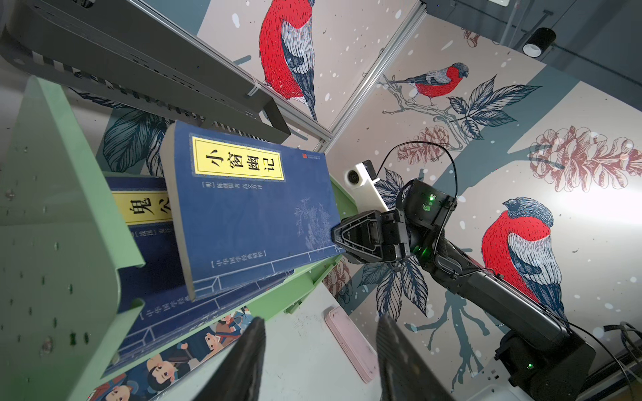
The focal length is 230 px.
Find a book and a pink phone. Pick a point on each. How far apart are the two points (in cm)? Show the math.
Book: at (250, 192), depth ≈ 20.7 cm
Pink phone: at (353, 343), depth ≈ 68.6 cm
Offset in the image plane ≈ 45.4 cm
Depth offset = 68.6 - 20.7 = 47.9 cm
Total distance = √(offset in the image plane² + depth offset²) = √(45.4² + 47.9²) = 66.0 cm
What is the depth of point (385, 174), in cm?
82.9
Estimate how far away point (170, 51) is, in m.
0.371
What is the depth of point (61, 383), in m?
0.126
